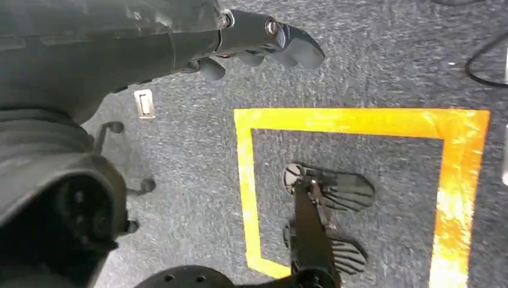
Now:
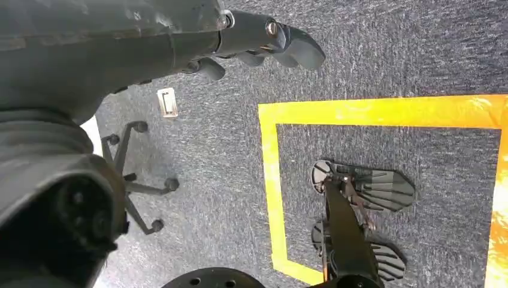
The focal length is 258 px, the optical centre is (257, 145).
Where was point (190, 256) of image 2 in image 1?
[166, 256]
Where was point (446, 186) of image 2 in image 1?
[400, 188]
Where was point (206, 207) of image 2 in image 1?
[182, 208]
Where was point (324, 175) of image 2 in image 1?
[295, 178]
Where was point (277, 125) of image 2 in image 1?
[252, 129]
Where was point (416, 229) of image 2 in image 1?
[375, 227]
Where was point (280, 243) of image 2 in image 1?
[254, 242]
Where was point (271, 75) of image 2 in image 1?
[247, 82]
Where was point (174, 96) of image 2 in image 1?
[151, 98]
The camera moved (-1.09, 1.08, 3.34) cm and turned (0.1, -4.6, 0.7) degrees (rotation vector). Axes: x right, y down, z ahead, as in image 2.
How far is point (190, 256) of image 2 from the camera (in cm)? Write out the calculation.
Same point in image 1: (166, 256)
Lens distortion: small
With the camera's turn undone = (166, 256) rotated by (-0.1, 4.6, -0.7) degrees = (190, 255)
Parallax in y = 255 - 256 = -1 px, too small to triangulate
Depth by eye: about 110.7 cm
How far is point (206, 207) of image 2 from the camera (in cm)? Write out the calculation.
Same point in image 1: (182, 208)
Lens distortion: small
With the camera's turn undone = (182, 208) rotated by (-0.1, 4.6, -0.7) degrees = (205, 208)
Parallax in x = 205 - 206 = -1 px, too small to triangulate
Depth by eye: about 95.4 cm
